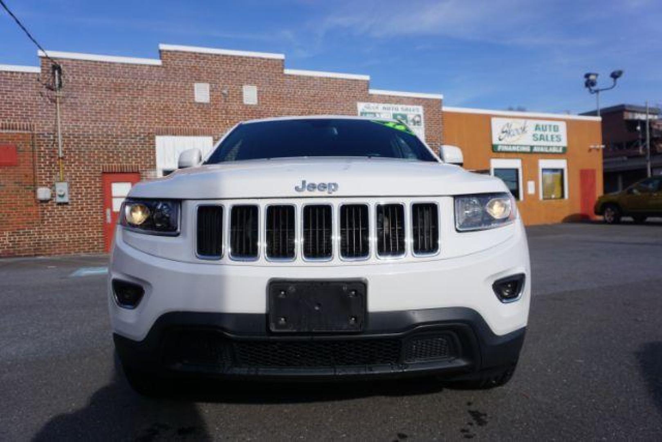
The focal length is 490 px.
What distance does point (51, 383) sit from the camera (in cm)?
302

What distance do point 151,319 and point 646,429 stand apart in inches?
90.3

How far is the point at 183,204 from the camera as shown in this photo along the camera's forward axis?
88.7 inches

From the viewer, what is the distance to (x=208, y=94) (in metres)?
14.1

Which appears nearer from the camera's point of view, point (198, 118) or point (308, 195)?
point (308, 195)

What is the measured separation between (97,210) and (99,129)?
2.13m

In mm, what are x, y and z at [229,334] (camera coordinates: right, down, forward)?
(-416, 465, 2020)

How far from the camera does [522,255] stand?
91.8 inches

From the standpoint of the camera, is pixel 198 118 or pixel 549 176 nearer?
pixel 198 118

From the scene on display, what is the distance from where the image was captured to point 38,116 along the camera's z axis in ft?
40.3

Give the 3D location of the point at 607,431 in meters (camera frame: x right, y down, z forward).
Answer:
(1.27, 0.97, 2.26)

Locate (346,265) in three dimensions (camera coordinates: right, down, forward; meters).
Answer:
(0.07, 0.19, 2.10)

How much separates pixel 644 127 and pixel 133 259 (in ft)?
162

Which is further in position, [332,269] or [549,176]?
[549,176]

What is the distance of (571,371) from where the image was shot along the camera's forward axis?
10.1 ft

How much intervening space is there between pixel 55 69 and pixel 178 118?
312 cm

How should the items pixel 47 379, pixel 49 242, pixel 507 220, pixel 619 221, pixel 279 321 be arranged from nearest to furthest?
1. pixel 279 321
2. pixel 507 220
3. pixel 47 379
4. pixel 49 242
5. pixel 619 221

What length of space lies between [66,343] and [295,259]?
274 cm

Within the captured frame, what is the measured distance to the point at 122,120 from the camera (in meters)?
13.1

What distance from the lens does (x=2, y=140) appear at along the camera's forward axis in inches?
472

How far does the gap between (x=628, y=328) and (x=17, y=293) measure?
6.88m

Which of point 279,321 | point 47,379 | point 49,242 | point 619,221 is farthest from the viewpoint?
point 619,221

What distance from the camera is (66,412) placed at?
8.46ft
